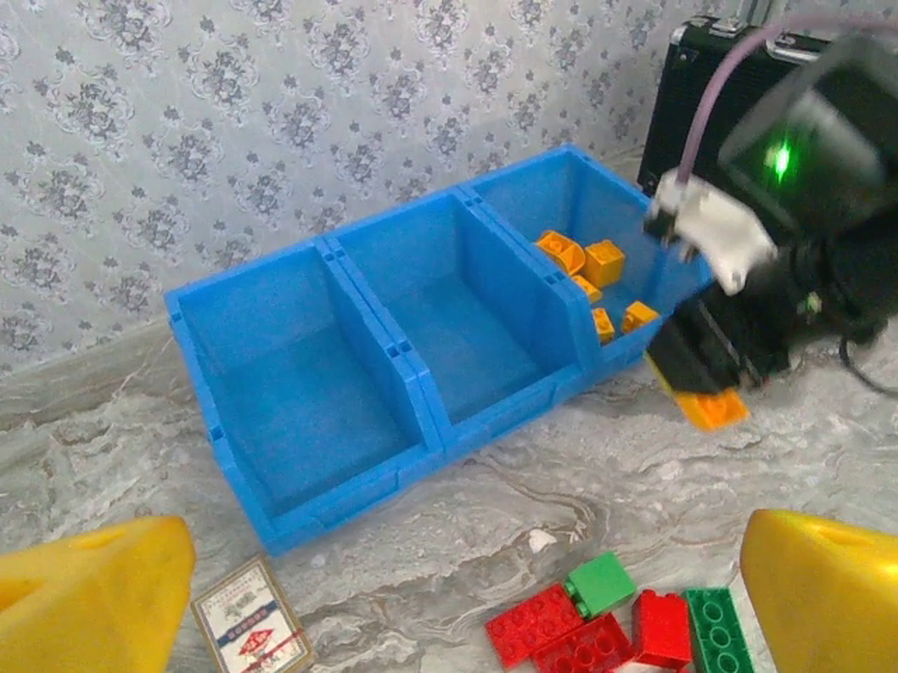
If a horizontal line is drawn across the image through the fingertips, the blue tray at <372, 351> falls above it.
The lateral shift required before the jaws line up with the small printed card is 15 cm to the left.
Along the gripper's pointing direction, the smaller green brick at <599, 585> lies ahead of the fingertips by 21 cm.
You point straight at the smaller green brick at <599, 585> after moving 10 cm to the right and 26 cm down.
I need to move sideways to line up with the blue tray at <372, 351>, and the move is 8 cm to the left.
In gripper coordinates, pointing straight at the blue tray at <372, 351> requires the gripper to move down.
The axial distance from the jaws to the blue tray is 36 cm.
